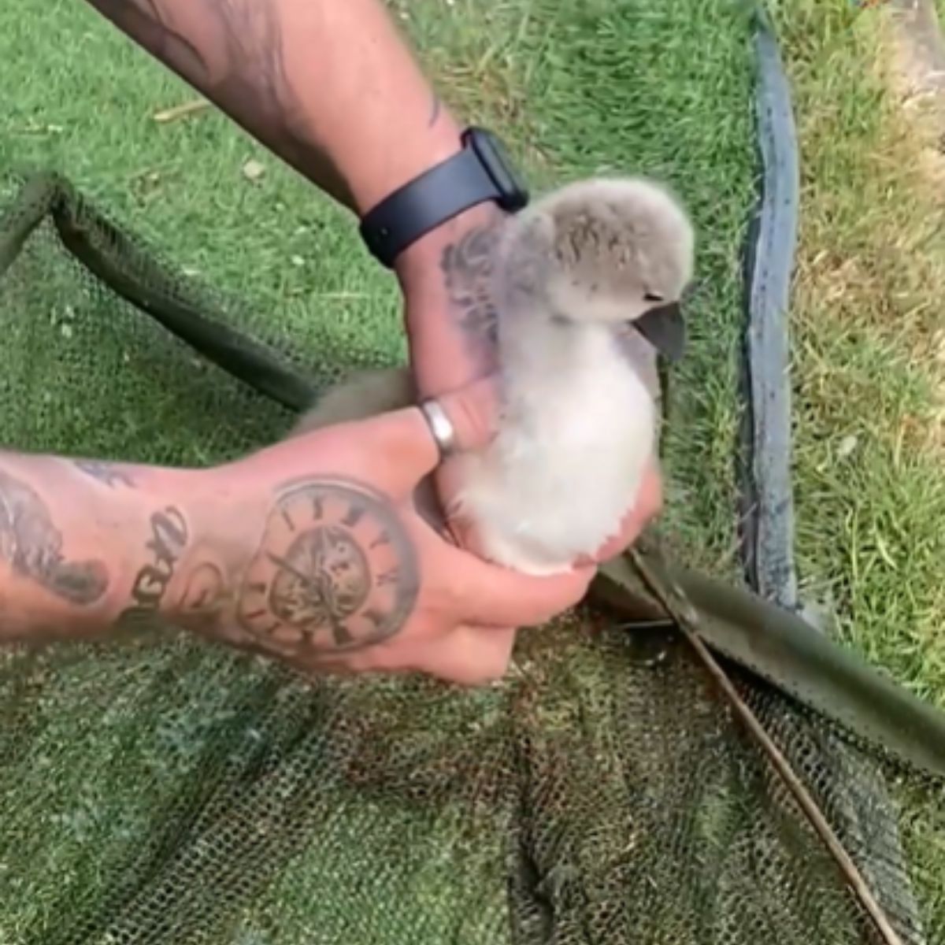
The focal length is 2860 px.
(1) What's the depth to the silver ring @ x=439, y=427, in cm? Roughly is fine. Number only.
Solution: 111
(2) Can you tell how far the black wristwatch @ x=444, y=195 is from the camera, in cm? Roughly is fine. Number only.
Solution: 119
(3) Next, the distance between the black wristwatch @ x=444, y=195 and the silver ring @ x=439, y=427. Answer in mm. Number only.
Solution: 122
